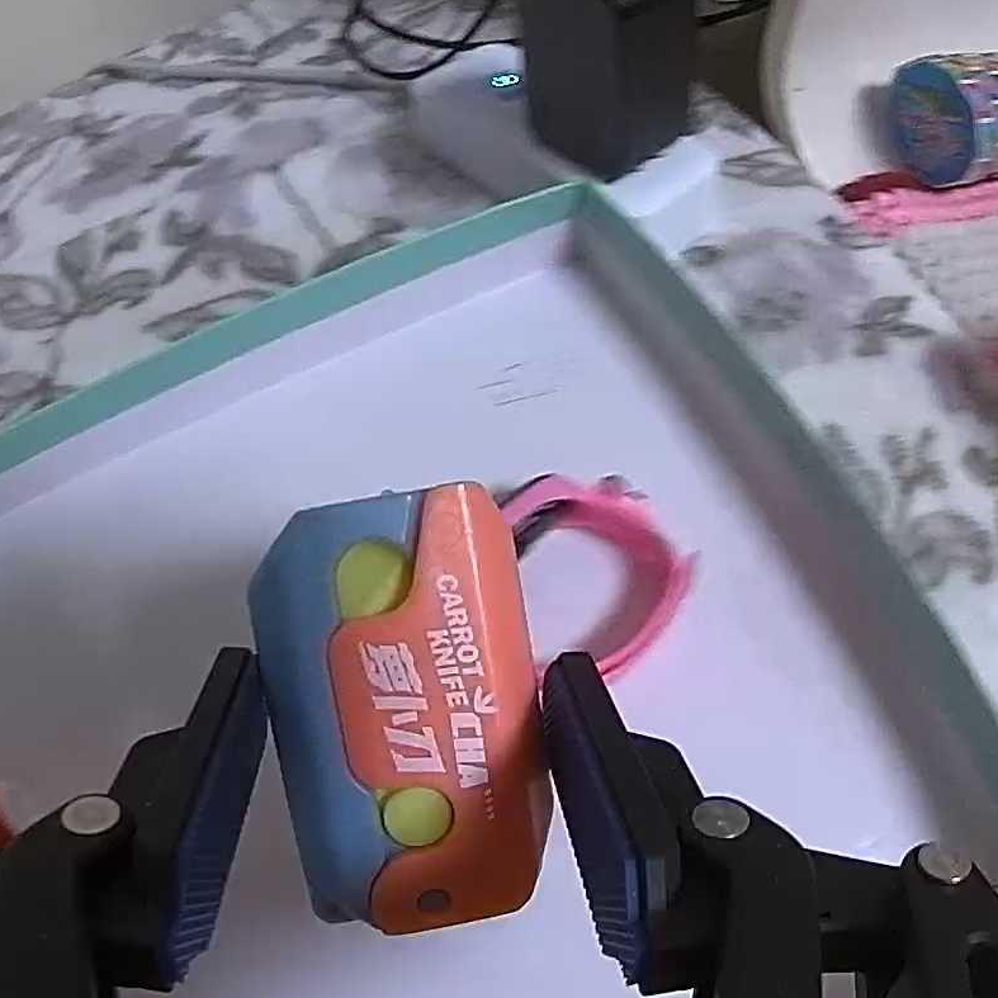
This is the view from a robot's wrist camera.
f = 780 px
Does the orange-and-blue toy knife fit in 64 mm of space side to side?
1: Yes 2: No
1
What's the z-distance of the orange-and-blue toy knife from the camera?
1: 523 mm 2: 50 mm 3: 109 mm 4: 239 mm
3
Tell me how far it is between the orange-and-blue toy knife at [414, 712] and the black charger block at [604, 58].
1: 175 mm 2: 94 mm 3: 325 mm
1
